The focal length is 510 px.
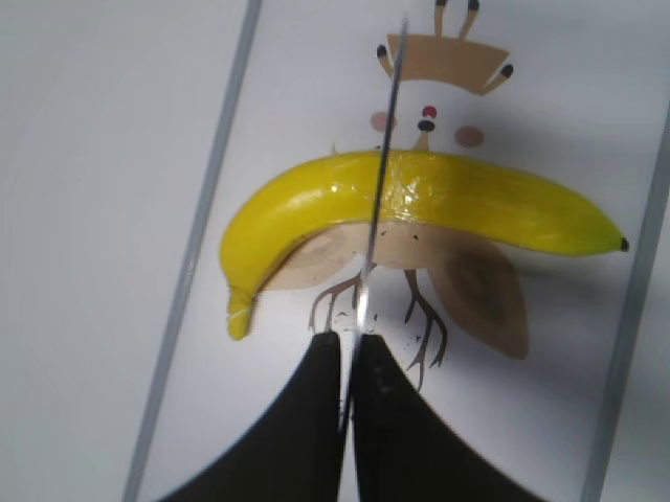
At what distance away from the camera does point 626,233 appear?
0.236 meters

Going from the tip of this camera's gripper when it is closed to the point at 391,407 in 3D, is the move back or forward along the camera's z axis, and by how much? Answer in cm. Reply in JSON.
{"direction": "back", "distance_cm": 3.5}

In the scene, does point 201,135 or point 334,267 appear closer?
point 334,267

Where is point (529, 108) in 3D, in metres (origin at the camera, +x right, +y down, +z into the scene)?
(0.091, -0.061, 0.245)

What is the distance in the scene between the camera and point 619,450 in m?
0.238

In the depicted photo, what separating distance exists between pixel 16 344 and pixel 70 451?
2.73 inches

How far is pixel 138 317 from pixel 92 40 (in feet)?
0.526

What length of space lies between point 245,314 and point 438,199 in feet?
0.371

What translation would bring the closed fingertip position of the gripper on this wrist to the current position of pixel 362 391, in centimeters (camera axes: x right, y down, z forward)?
(0.2, -0.4, -2.7)

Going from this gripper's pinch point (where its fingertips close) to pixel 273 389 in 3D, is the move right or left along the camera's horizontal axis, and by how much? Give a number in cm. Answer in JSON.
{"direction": "left", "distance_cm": 3.5}

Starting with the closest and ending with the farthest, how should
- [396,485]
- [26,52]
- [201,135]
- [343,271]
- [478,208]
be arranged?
[396,485] < [478,208] < [343,271] < [201,135] < [26,52]

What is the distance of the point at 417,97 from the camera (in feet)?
0.840

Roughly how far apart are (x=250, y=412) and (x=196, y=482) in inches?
8.45

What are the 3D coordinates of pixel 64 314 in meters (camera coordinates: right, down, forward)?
(-0.156, 0.044, 0.296)

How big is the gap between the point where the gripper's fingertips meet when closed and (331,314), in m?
0.141

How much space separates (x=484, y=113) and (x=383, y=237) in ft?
0.253

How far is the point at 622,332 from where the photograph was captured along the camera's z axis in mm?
235

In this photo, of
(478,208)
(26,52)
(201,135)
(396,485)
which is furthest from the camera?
(26,52)

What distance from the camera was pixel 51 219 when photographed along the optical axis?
0.981ft

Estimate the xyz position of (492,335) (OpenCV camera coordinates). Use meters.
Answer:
(0.074, 0.047, 0.245)

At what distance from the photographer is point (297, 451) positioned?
0.072m

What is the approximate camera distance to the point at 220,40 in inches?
11.00

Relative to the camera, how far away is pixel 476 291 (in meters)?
0.247

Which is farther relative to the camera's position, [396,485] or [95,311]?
[95,311]

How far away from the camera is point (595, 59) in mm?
240

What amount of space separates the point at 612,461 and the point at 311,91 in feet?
0.752

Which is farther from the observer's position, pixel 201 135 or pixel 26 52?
pixel 26 52
